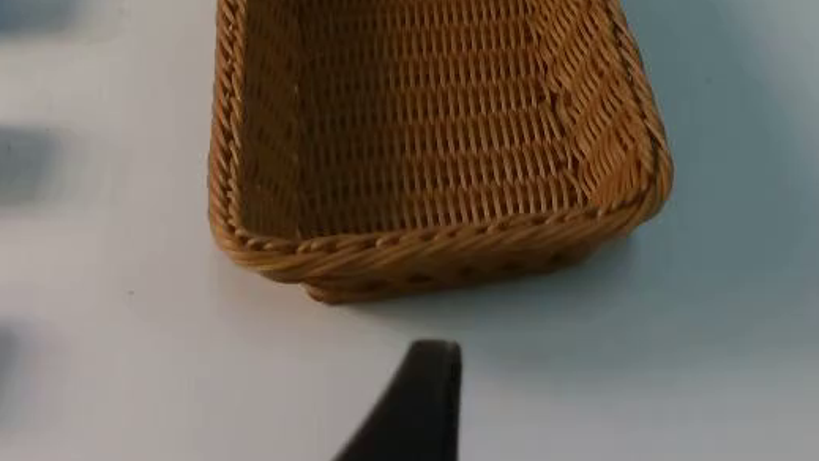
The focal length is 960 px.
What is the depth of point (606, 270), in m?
0.45
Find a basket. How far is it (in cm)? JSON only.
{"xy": [423, 62], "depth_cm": 53.0}
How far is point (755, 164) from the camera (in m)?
0.49
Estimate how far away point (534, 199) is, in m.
0.47
